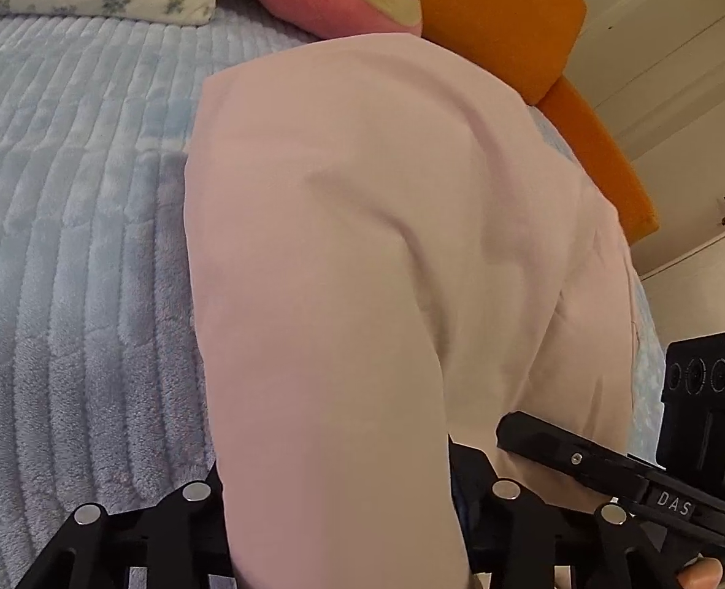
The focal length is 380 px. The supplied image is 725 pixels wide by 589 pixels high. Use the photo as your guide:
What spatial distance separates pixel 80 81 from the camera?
0.22 meters

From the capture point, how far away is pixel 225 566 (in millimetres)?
59

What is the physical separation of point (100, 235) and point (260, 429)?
148mm

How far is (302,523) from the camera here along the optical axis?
58 mm

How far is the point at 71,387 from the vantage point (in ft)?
0.40

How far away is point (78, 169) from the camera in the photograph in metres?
0.17

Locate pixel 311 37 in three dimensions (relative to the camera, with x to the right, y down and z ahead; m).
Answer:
(-0.060, -0.327, 0.397)

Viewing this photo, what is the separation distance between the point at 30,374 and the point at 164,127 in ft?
0.62

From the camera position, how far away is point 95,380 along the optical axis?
0.13 m

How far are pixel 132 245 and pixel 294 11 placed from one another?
361 millimetres

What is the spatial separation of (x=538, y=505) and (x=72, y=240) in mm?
214

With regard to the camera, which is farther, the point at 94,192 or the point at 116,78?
the point at 116,78

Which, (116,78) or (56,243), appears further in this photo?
(116,78)

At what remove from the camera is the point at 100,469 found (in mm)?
116

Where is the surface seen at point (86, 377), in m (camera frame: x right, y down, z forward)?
(-0.117, 0.033, 0.127)

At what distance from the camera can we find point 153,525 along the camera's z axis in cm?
5.8

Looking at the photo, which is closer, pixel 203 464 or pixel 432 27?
pixel 203 464
